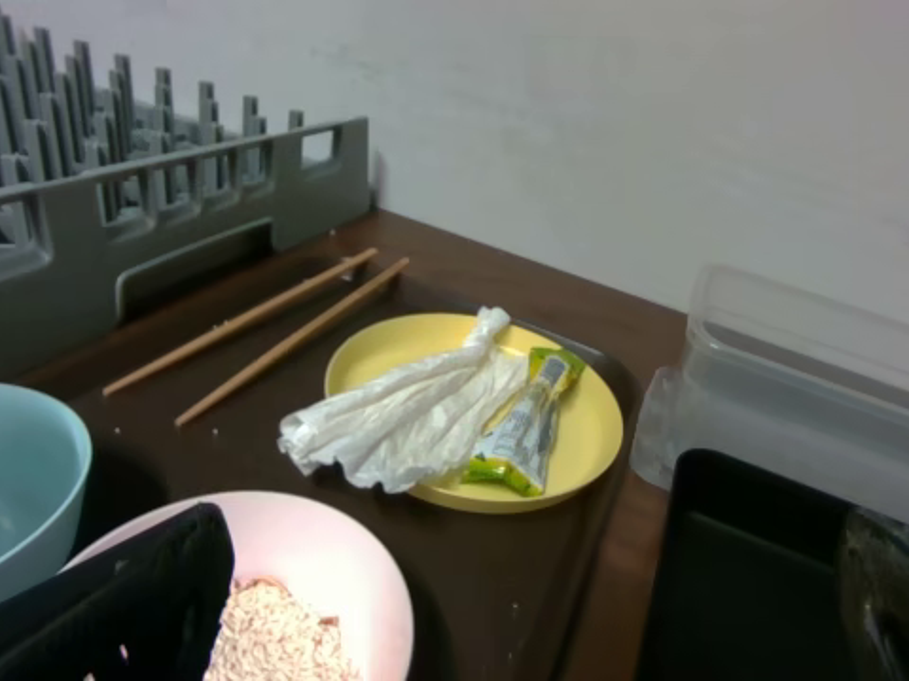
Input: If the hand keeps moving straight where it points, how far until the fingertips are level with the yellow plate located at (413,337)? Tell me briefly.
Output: About 0.322 metres, forward only.
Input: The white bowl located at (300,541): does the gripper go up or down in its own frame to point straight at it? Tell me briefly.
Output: Go down.
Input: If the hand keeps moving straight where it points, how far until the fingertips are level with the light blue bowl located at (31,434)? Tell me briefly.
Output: About 0.148 metres, forward only.
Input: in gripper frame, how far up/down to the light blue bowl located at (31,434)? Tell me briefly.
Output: Shift 0.075 metres down.
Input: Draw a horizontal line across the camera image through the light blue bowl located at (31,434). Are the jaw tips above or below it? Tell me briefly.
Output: In the camera image, the jaw tips are below the light blue bowl located at (31,434).
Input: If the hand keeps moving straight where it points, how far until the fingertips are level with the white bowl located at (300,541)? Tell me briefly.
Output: About 0.122 metres, forward only.
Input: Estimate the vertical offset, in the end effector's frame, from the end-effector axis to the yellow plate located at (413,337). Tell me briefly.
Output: Move 0.109 metres down.
